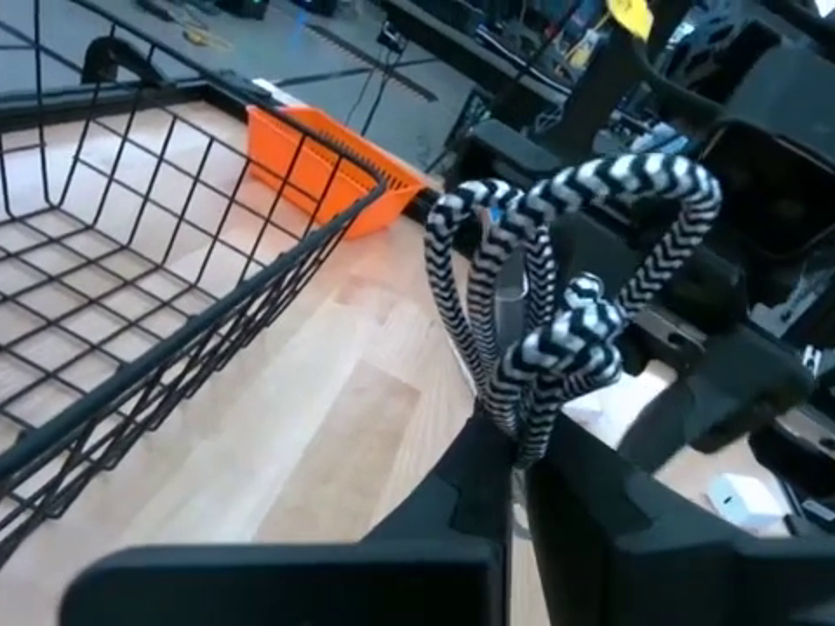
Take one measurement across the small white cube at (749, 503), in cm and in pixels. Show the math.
True span ≈ 5.4 cm
Opposite edges: (716, 479), (773, 522)
Span in pixels = √((773 - 716)² + (522 - 479)²) = 71 px
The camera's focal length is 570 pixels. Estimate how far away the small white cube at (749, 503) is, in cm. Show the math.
Depth = focal length · true span / span in pixels = 570 · 5.4 / 71 = 43.4 cm
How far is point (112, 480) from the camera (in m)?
0.232
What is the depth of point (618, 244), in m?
0.172
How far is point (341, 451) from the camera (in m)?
0.310
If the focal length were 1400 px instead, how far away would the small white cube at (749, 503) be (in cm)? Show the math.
Depth = focal length · true span / span in pixels = 1400 · 5.4 / 71 = 106.5 cm
